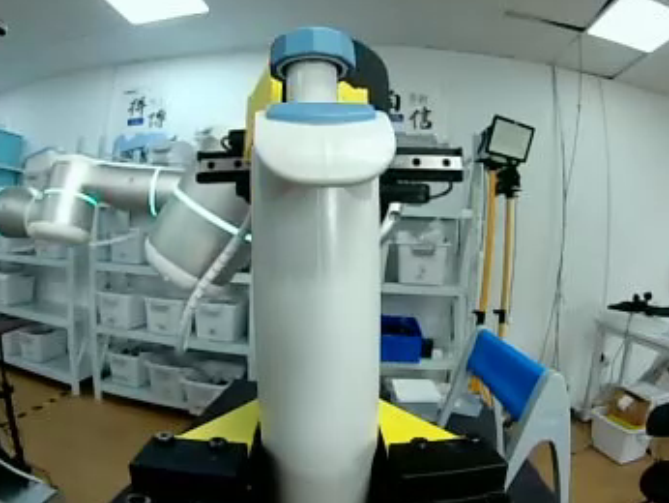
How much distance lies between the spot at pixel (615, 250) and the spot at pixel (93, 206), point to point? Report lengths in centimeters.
Around 325.0 centimeters, point to point.
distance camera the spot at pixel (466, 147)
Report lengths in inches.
Around 105.6 inches.
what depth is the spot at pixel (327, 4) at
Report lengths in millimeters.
It's about 2216 millimeters away.
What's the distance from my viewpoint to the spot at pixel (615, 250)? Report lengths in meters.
Roughly 2.600 meters.
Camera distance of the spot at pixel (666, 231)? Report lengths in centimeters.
It's about 255.2 centimeters away.
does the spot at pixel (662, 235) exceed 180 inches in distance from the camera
No
